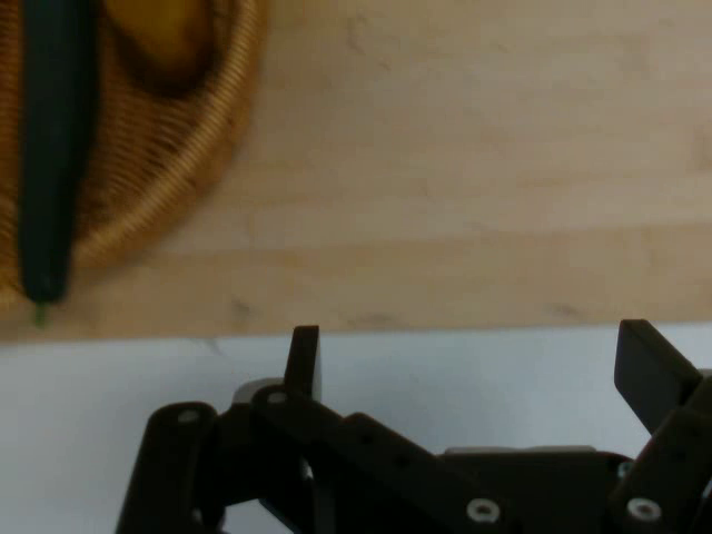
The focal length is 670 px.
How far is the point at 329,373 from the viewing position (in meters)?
0.338

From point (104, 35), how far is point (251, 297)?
0.180 meters

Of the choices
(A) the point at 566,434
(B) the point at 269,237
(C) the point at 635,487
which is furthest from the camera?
(B) the point at 269,237

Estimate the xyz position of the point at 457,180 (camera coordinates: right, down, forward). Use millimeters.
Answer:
(52, -44, 346)

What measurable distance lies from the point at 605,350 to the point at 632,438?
4.1cm

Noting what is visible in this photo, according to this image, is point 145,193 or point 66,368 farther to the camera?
point 66,368

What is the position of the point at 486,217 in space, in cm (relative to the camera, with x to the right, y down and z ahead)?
(6.6, -2.5, 34.0)

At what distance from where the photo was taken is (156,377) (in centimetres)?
35.3

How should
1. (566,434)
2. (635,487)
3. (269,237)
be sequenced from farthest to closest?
(269,237), (566,434), (635,487)

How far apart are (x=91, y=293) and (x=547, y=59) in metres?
0.272

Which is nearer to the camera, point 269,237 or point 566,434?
point 566,434

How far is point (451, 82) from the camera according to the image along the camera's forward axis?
358 mm

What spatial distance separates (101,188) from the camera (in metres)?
0.378

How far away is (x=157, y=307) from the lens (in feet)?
1.183

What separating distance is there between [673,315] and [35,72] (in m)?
0.322

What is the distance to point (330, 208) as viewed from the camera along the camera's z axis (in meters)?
0.355

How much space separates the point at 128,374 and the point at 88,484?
5.8cm

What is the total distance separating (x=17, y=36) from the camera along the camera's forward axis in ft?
1.325

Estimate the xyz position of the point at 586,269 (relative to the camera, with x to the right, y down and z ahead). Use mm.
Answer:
(111, 2, 327)

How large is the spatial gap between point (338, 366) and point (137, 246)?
0.119 m

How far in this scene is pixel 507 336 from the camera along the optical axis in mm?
328

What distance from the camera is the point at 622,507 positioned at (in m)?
0.094

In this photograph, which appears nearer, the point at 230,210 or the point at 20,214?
the point at 20,214
